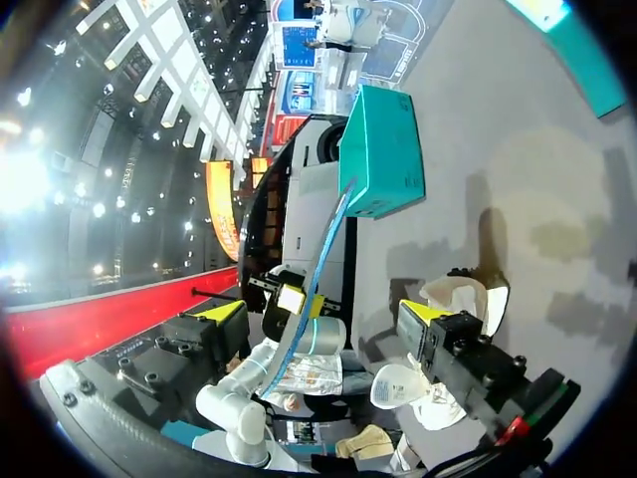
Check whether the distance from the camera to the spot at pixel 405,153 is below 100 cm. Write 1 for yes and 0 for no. 1
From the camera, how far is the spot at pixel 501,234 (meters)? 0.216 m.
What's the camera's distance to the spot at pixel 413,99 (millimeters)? 446 mm.
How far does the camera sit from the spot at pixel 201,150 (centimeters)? 558.1 cm.
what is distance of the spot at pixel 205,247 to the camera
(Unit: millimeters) 6110 mm.
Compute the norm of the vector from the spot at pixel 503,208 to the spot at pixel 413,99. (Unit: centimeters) 39.4 cm.
